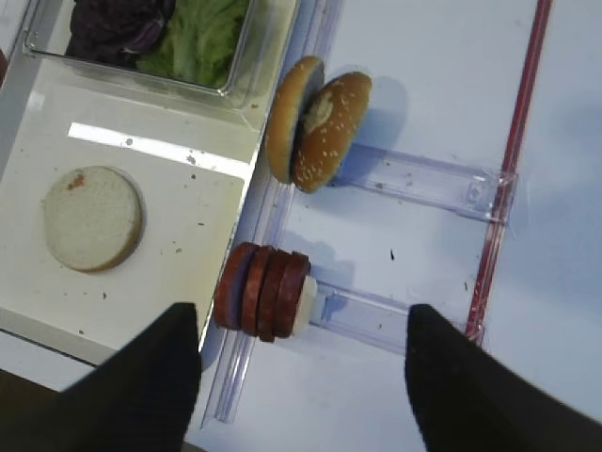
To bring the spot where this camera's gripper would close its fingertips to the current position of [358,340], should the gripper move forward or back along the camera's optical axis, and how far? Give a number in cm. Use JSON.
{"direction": "forward", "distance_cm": 23.8}

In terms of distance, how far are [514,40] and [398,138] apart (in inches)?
4.67

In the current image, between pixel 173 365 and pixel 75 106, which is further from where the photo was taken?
pixel 75 106

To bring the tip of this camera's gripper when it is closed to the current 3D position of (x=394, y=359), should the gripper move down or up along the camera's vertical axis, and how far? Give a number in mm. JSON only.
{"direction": "down", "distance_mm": 79}

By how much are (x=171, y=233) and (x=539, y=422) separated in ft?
1.176

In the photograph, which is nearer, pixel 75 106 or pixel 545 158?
pixel 545 158

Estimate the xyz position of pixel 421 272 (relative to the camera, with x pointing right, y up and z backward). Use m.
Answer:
(0.092, -0.047, -0.356)

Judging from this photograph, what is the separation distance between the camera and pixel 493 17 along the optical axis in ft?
1.229

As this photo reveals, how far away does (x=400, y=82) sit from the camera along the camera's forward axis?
38.1 cm

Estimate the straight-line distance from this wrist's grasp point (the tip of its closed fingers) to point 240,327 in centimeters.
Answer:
21.3

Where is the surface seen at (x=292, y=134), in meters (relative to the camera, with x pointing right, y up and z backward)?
(-0.008, 0.050, -0.298)

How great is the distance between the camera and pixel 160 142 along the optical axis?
409mm

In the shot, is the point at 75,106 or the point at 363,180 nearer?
the point at 363,180

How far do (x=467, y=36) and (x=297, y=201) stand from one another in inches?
7.58

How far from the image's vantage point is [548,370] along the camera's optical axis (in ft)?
1.084

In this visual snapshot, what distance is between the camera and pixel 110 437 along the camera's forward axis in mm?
69

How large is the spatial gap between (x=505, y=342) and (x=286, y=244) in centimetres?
18.0

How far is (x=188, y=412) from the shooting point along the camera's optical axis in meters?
0.110

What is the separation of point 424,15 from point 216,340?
319mm

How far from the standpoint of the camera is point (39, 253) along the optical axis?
1.364 ft

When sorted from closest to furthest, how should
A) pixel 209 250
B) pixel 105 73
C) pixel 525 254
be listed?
pixel 525 254 < pixel 209 250 < pixel 105 73

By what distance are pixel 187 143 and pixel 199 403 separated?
8.57 inches

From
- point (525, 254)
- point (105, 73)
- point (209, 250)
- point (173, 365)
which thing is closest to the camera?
point (173, 365)

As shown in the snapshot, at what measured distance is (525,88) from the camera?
1.188ft

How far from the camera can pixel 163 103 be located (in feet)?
1.359

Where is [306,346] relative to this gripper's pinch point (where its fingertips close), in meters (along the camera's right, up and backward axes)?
(0.002, -0.073, -0.245)

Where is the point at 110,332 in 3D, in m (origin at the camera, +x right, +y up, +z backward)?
(-0.164, -0.103, -0.394)
